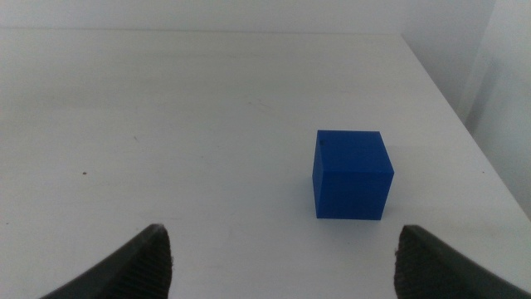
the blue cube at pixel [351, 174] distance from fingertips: 163 millimeters
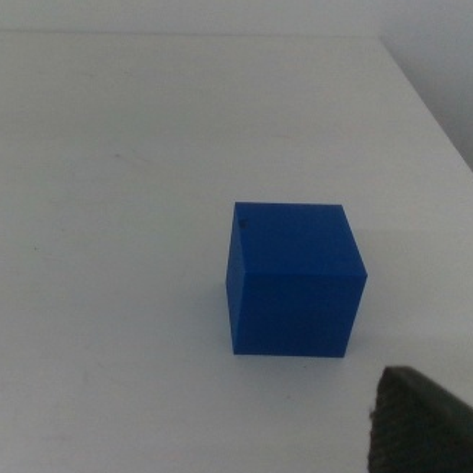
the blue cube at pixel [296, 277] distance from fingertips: 164 millimeters
